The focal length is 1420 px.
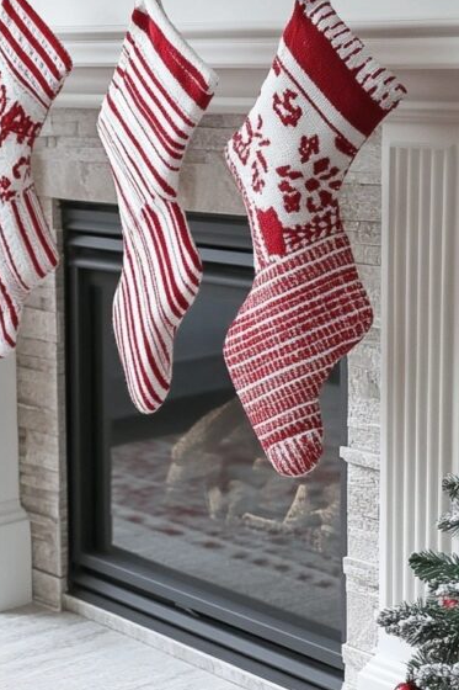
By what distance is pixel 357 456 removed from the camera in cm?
257

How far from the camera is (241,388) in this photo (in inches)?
90.7

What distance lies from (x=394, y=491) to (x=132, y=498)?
3.20 ft

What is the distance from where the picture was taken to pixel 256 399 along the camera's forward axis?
7.46 feet

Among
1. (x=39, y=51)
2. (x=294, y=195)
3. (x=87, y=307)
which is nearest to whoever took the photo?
(x=294, y=195)

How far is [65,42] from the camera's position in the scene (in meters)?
2.77

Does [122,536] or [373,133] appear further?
[122,536]

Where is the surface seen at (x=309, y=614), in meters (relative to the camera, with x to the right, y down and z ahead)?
(0.16, 0.54, 2.88)

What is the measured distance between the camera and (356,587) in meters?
2.63

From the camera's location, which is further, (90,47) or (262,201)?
(90,47)

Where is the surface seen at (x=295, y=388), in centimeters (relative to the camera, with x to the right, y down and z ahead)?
(10, 7, 222)

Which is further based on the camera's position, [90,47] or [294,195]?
[90,47]

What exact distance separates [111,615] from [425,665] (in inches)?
54.3

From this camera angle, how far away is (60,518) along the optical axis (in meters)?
3.29

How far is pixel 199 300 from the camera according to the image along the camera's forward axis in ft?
9.77

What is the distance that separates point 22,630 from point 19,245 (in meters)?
0.95

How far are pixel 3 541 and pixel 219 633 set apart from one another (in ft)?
1.98

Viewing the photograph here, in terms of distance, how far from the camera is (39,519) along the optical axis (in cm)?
333

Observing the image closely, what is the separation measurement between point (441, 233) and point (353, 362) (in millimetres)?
370

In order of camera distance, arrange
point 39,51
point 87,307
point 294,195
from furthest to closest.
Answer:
point 87,307 → point 39,51 → point 294,195

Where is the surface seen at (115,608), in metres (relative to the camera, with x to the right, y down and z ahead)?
(-0.26, 0.59, 3.23)

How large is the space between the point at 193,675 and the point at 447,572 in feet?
3.68

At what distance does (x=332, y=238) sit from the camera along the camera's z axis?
7.29 ft
